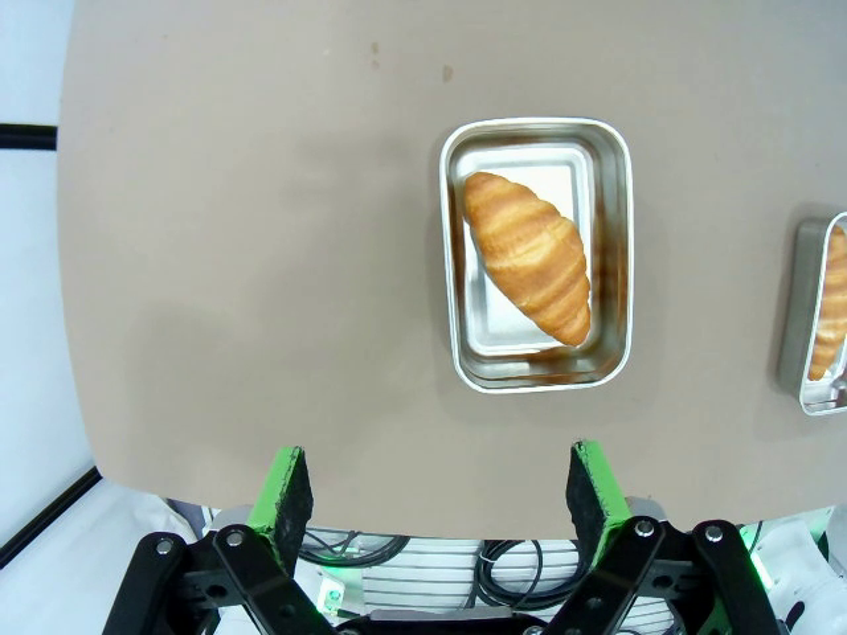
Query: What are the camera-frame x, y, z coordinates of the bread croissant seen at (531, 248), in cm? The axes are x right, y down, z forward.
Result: (7.1, -5.0, 30.8)
